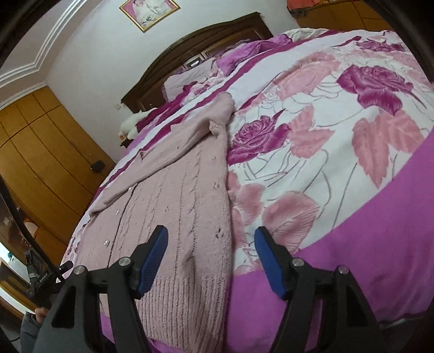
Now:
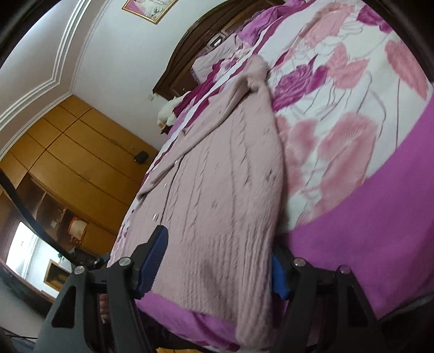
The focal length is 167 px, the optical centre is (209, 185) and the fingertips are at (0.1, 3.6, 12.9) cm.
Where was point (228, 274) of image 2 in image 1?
[172, 311]
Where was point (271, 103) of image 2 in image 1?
[227, 154]
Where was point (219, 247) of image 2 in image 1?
[164, 286]
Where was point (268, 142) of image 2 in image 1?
[216, 198]
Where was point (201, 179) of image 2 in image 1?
[151, 217]
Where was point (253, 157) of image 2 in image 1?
[200, 210]
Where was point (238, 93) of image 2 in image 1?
[198, 134]
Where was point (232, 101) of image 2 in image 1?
[191, 141]
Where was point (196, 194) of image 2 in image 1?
[146, 232]
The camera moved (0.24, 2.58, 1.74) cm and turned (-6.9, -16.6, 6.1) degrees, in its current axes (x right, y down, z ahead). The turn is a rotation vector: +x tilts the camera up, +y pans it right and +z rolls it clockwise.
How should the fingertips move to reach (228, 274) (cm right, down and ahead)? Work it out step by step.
Match in image 1: (172, 311)
Lens distortion: too large to triangulate
Estimated depth: about 10.3 cm
Right of the camera: about 1.3 cm
Down from the camera: about 6.1 cm
Offset = (right, down, depth) - fingertips = (1.3, 6.1, 10.3) - (0.1, 3.6, 12.9) = (1.2, 2.5, -2.6) cm
If I closed now, would that point be between the fingertips? maybe
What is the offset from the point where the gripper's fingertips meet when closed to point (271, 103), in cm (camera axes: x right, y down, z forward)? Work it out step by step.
Match in image 1: (227, 154)
Lens distortion: too large to triangulate
Estimated depth: about 16.0 cm
Right of the camera: about 6.9 cm
Down from the camera: about -9.2 cm
Offset = (right, down, depth) - fingertips = (6.9, -9.2, 16.0) - (0.1, 3.6, 12.9) = (6.8, -12.8, 3.1) cm
If I closed now, would that point be between the fingertips? no
